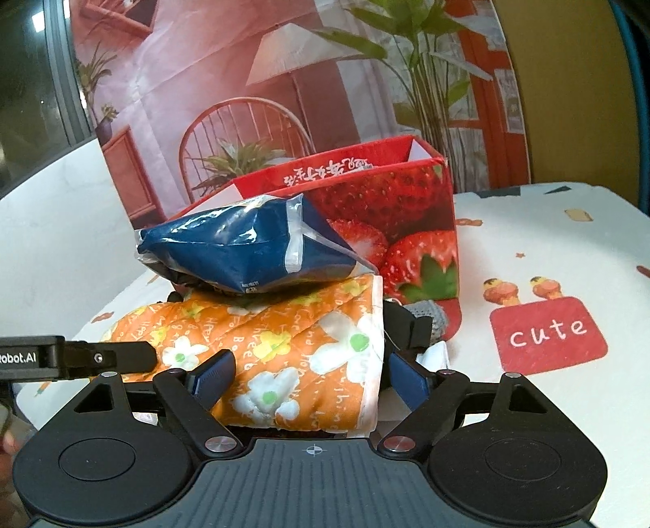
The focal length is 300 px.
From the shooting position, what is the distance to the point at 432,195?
8.39 inches

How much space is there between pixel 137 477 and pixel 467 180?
2.379 ft

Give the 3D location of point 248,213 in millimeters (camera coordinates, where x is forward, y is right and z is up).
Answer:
(173, -37, 41)

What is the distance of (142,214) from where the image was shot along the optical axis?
92.3 cm

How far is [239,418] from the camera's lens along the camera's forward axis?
0.438ft

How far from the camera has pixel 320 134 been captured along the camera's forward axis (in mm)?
647

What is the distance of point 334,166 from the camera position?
1.415ft

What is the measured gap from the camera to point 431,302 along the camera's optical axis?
0.217 m

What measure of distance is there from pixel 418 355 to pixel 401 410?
3.5cm

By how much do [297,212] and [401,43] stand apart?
1.974ft

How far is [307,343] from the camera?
0.146 metres

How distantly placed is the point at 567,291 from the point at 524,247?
0.097m

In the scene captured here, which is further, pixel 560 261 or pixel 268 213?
pixel 560 261

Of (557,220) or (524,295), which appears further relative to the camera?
(557,220)

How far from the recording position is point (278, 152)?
2.289ft

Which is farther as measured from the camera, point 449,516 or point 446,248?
point 446,248

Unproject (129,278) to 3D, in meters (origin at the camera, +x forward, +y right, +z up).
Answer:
(1.148, -0.790, 0.020)
